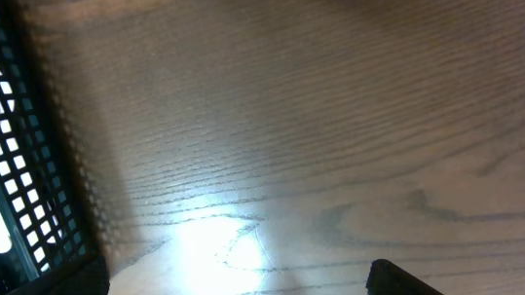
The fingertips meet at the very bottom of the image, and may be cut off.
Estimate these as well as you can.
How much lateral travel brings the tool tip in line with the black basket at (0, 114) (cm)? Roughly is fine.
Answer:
15 cm left
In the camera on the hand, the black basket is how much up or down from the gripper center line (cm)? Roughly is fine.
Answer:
2 cm up
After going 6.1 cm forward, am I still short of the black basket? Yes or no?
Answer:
yes
